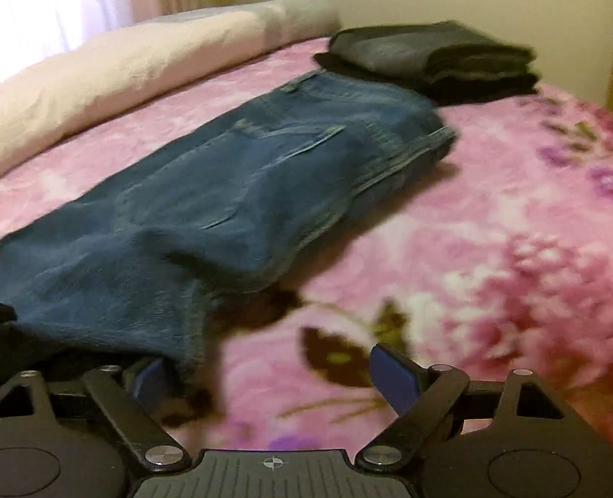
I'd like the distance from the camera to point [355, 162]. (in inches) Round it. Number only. 10
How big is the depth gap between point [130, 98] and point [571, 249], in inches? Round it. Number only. 13
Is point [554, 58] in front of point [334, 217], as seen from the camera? No.
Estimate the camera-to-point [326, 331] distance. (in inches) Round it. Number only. 8
